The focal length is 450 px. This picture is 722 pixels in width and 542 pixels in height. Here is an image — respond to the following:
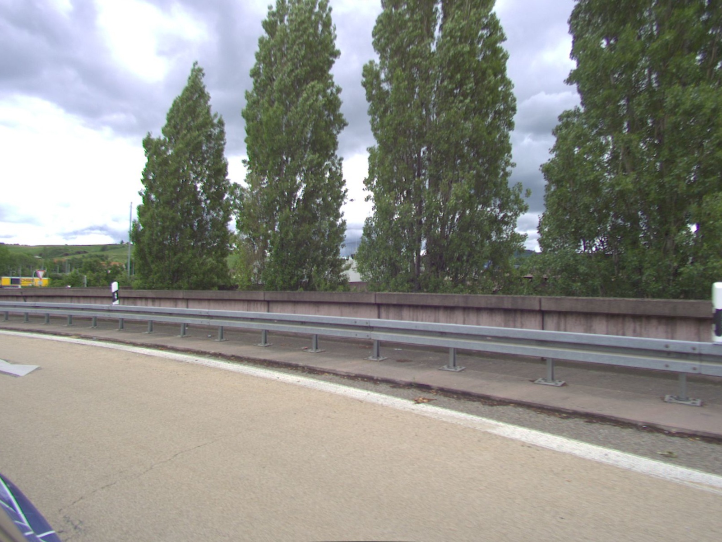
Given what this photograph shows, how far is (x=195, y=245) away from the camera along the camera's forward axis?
29.1 m

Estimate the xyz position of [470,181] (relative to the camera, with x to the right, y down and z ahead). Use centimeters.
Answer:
(484, -382, 1975)

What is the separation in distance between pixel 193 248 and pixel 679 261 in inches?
1116

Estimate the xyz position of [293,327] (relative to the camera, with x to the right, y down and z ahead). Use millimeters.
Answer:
(-1140, 925, 7659)

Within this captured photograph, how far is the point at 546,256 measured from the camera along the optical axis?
12356mm

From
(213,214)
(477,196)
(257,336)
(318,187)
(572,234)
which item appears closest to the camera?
(257,336)

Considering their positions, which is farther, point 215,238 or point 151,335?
point 215,238

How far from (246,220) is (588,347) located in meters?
20.2

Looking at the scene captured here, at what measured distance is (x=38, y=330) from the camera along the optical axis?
40.2 feet

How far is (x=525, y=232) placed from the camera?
1809 cm

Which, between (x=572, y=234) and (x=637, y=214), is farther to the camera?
(x=572, y=234)

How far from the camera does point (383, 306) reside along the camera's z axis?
8.18 meters

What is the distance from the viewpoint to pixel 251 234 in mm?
22962

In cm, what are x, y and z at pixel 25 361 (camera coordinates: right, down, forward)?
(-597, 156, 810)

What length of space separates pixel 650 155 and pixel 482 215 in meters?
6.87

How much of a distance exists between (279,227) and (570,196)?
16.4 meters

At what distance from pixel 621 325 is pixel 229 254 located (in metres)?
25.5

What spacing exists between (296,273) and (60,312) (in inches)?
426

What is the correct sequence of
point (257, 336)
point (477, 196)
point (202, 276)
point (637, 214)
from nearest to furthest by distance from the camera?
1. point (257, 336)
2. point (637, 214)
3. point (477, 196)
4. point (202, 276)

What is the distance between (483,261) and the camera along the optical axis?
1646 cm

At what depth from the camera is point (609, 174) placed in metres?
10.9

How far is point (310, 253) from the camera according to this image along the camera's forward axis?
22.7 metres

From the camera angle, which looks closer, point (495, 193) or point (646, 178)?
point (646, 178)
